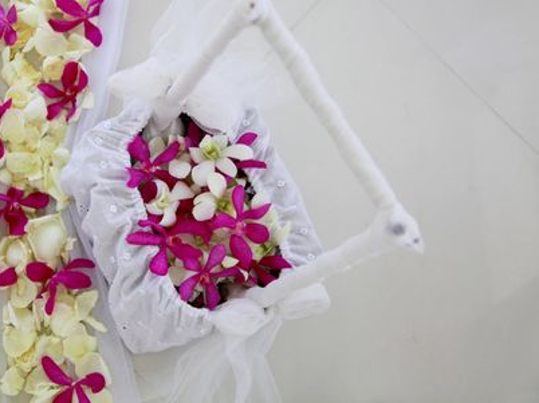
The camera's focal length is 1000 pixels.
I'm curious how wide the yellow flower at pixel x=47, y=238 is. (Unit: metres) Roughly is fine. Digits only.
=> 0.05
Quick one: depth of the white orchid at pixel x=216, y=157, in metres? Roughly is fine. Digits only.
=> 0.87
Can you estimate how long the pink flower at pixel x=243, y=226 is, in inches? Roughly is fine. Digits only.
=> 3
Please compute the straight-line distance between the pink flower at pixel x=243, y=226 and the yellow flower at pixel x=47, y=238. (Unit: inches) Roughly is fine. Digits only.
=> 8
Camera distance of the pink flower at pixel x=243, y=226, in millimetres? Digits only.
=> 846
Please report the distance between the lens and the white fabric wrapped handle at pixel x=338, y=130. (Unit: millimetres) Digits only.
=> 680
